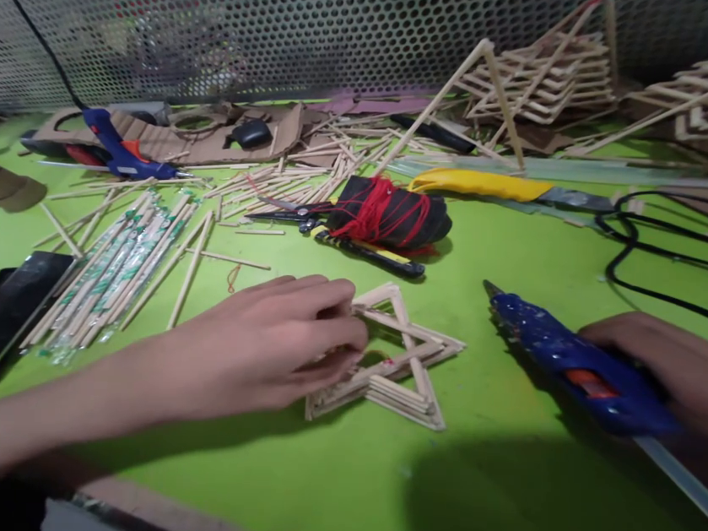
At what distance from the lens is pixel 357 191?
0.687ft

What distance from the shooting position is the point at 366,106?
37.2cm

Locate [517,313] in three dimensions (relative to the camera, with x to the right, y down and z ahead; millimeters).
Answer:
(104, 41, 213)

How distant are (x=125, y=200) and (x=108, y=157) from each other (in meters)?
0.087

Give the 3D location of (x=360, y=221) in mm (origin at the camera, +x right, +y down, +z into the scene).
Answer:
(4, -47, 212)

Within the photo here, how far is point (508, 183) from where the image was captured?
287 millimetres

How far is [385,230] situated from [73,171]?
19.96 inches

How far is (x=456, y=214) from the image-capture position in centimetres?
29.5

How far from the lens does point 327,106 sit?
0.381 m

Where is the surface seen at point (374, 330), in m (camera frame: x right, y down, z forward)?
(0.014, 0.070, 0.234)

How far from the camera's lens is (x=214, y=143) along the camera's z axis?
33.2 centimetres

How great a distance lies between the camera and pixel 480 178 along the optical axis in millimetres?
287

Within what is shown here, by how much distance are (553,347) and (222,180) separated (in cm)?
37.6

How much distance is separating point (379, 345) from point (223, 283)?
15.9 centimetres

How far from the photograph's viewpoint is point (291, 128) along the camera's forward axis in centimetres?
31.2

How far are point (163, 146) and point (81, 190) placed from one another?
15.2cm

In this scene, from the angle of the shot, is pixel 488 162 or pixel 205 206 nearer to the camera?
pixel 205 206

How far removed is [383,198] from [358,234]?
42mm

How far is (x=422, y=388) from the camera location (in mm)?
178

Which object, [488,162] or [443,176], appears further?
[488,162]
